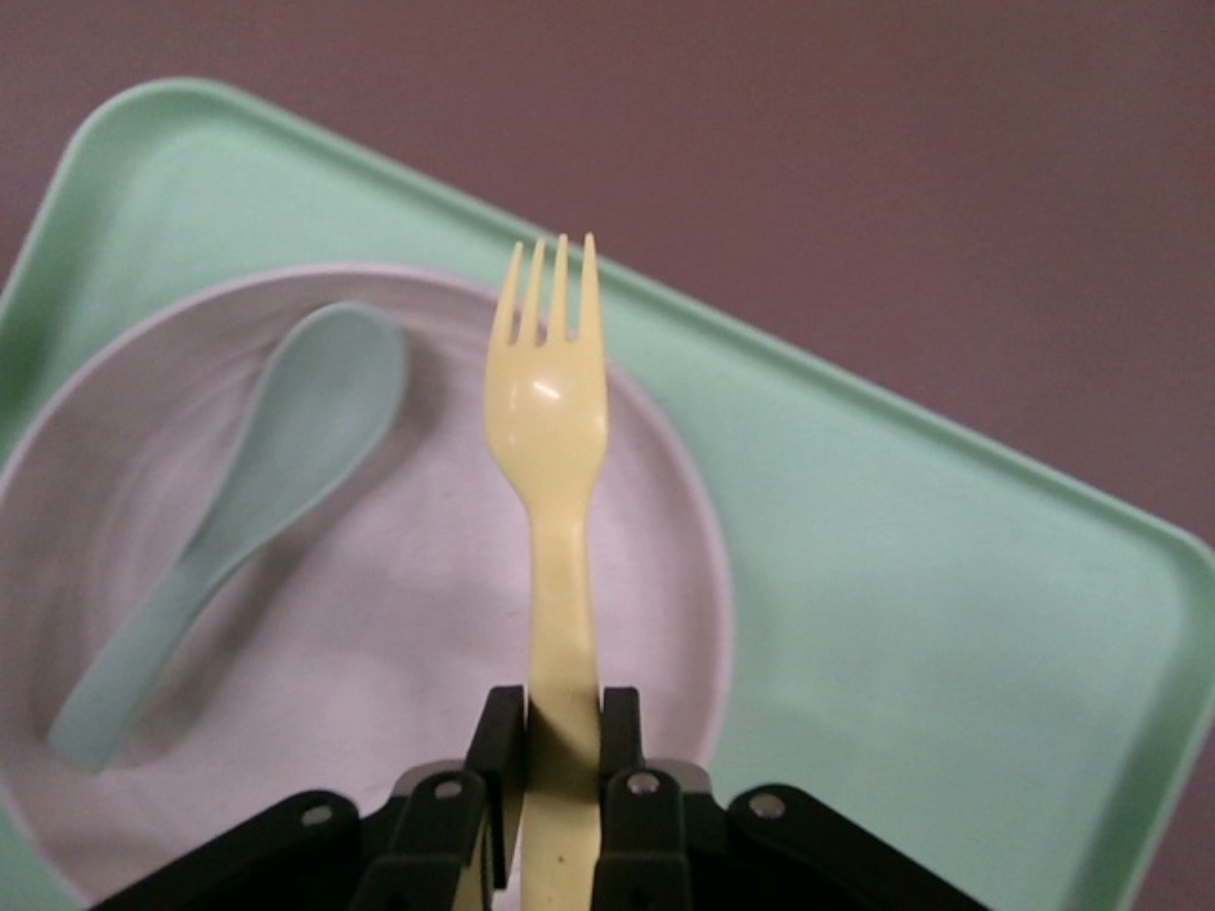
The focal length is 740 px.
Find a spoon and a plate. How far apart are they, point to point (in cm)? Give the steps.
Spoon: at (331, 388), depth ≈ 19.4 cm
Plate: at (344, 659), depth ≈ 21.4 cm
Offset in the image plane ≈ 7.7 cm
Depth offset = 21.4 - 19.4 = 2.0 cm
Total distance = √(offset in the image plane² + depth offset²) = √(7.7² + 2.0²) = 8.0 cm
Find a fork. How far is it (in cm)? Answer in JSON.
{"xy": [545, 380], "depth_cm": 14.1}
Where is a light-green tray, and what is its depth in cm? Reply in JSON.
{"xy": [976, 644], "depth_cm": 23.1}
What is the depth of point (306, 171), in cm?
21.1
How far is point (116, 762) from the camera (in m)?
0.205
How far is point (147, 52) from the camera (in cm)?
21.0
